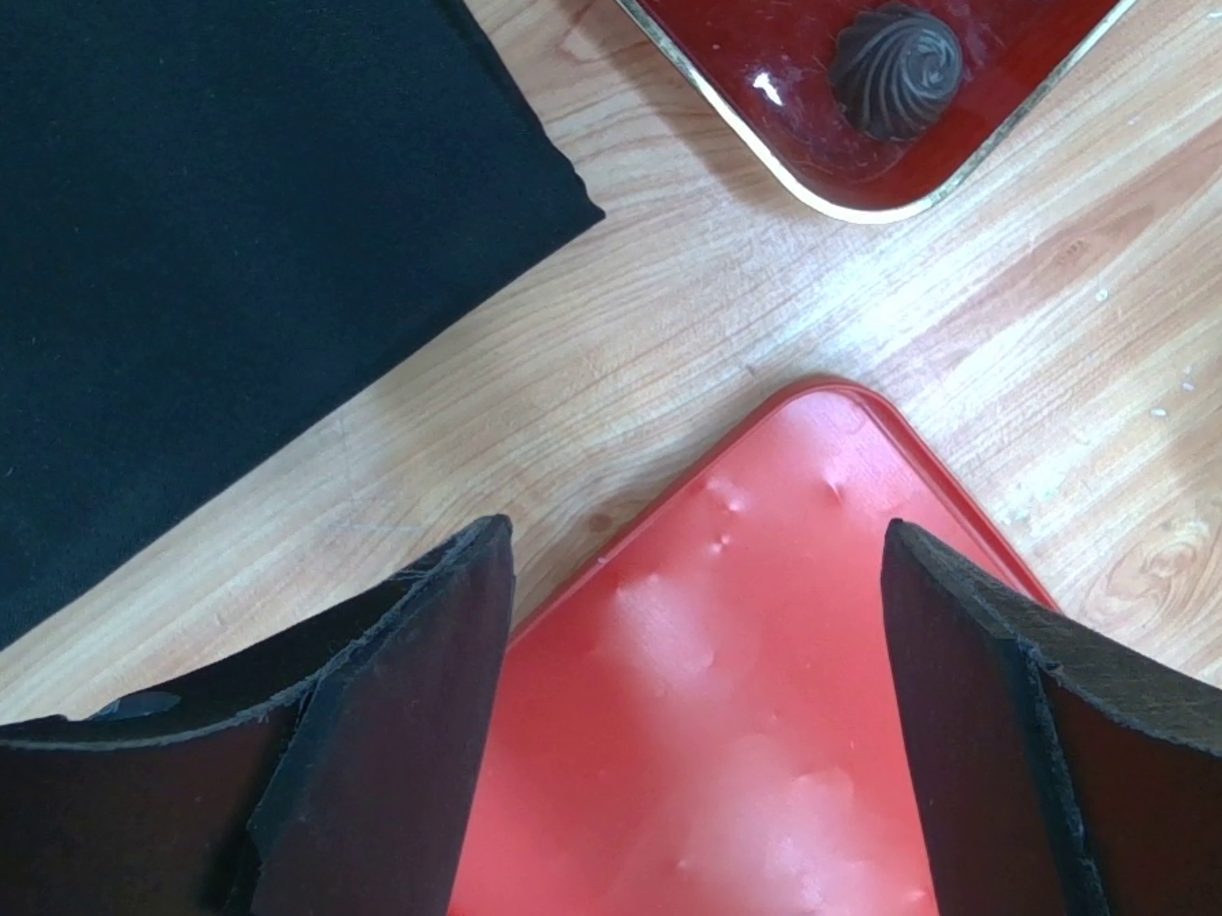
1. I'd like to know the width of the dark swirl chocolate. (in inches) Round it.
1
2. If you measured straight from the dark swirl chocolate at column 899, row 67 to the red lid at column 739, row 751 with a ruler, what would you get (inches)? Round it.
7
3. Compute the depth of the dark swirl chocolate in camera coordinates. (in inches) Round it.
7
